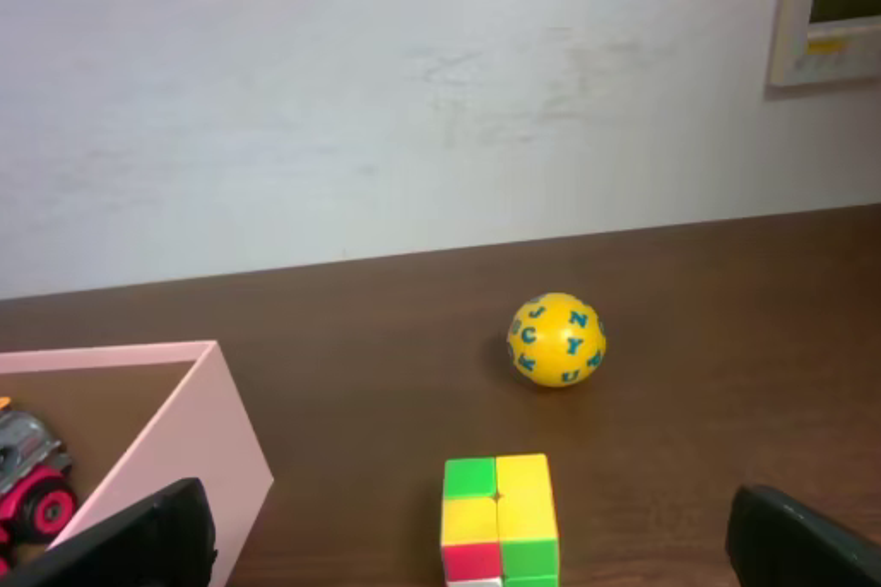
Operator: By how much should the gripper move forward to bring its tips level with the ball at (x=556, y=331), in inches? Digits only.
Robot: 9.7
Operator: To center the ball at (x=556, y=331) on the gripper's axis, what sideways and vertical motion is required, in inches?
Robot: right by 1.9 and down by 3.6
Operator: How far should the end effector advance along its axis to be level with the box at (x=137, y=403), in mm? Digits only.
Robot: 176
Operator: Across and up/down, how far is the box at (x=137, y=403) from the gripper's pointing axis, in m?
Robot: left by 0.184 and down by 0.100
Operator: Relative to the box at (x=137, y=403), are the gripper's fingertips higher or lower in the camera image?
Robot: lower
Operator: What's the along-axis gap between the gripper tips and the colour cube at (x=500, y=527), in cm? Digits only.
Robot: 10.2
